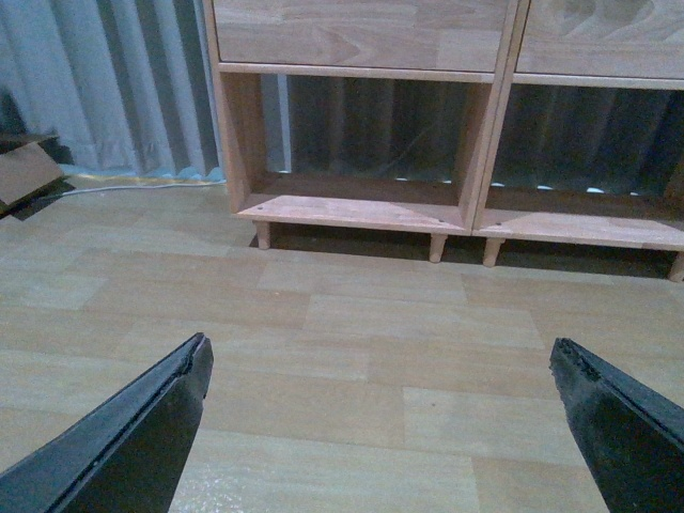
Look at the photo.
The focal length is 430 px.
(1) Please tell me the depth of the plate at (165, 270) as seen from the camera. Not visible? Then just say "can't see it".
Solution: can't see it
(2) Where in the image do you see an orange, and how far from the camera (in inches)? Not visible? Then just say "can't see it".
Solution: can't see it
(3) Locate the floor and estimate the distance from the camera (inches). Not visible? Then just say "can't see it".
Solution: (354, 311), 37.3 inches
